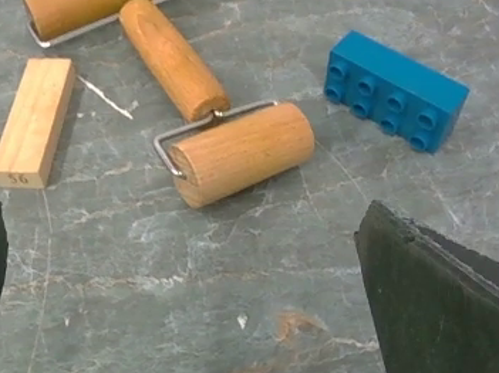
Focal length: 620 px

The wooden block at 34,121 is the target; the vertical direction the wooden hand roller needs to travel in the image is down.
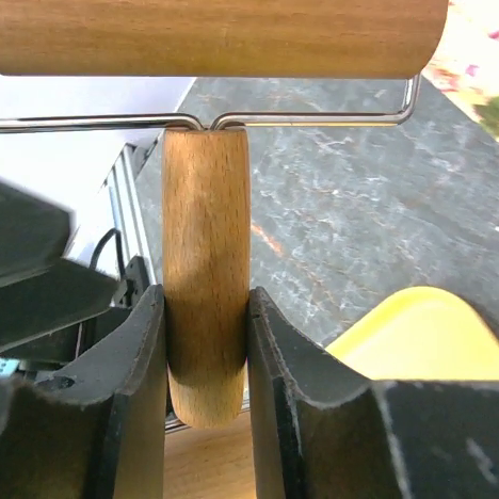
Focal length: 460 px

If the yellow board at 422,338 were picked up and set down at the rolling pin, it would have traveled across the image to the left.
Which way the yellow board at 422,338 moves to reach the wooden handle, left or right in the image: left.
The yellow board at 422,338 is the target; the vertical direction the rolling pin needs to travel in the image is down.
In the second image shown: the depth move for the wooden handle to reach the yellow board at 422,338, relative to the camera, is farther
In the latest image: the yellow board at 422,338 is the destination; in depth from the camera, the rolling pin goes farther
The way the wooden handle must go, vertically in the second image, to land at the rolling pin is up.
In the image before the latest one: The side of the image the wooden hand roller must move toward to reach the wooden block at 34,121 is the left.
